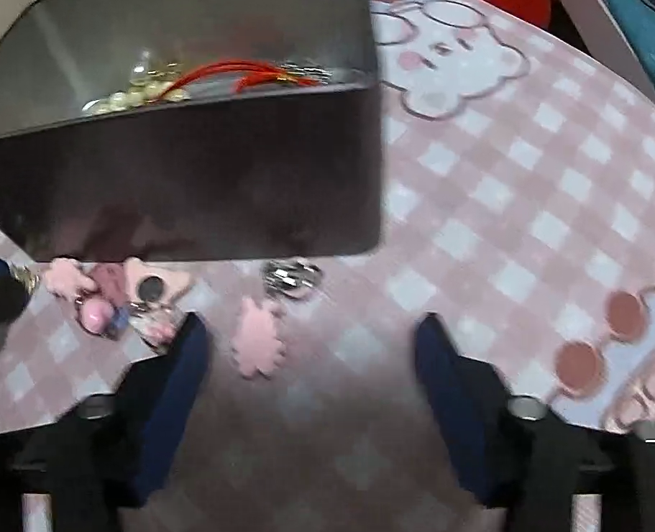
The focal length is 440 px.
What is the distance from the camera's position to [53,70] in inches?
6.21

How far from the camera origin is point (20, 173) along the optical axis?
10.4 centimetres

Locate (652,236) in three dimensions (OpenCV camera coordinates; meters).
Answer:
(0.121, -0.007, 0.133)

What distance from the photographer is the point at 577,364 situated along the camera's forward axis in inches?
4.64

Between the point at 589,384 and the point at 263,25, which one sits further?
the point at 263,25

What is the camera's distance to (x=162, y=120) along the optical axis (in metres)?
0.089

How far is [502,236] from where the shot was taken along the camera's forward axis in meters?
0.140

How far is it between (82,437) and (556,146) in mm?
177

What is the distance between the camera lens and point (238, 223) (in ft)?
0.415

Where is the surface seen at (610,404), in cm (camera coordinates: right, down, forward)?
(8.5, 4.5, 11.0)

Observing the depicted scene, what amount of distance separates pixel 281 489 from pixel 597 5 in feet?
3.554

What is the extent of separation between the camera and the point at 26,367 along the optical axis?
0.432ft

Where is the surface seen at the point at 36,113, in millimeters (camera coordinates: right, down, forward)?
(-124, -61, 151)

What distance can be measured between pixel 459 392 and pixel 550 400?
5.0 centimetres

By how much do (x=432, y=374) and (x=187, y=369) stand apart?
57 mm

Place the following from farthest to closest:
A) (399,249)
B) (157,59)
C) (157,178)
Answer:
(157,59), (399,249), (157,178)

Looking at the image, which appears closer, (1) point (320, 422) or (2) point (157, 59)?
(1) point (320, 422)

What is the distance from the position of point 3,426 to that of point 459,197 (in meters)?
0.184

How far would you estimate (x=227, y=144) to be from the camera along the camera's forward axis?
9.7 centimetres

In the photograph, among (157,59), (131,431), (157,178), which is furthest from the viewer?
(157,59)

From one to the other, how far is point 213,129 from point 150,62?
11.6 cm

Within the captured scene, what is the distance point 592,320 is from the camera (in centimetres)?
12.3

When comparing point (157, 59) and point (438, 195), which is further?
point (157, 59)
